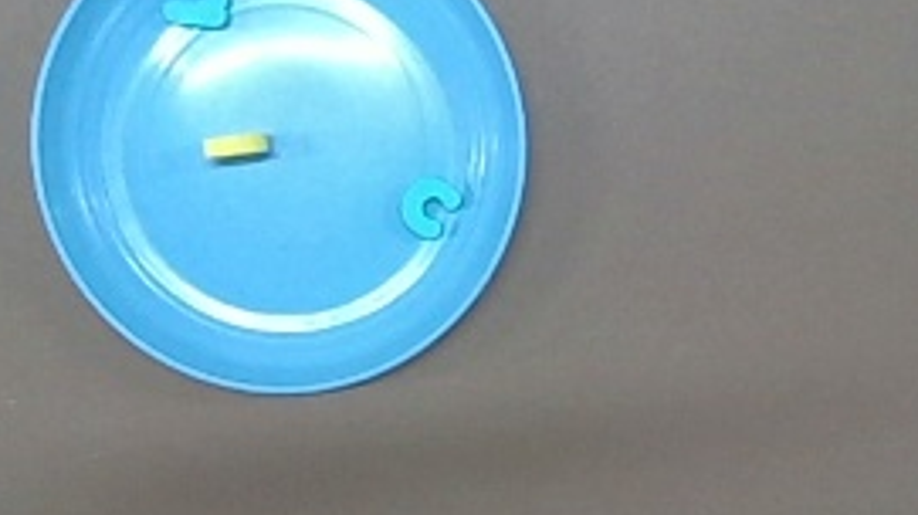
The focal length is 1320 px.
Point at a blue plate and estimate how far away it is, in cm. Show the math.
Position in the image: (276, 103)
Edges: (32, 143), (523, 143)
Span in pixels = 523 - 32 = 491 px
Actual span ≈ 19.6 cm
Distance = focal length · actual span / span in pixels = 1320 · 19.6 / 491 = 52.7 cm
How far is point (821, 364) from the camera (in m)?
0.568
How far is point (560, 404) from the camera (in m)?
0.567
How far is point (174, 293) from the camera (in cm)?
54.5
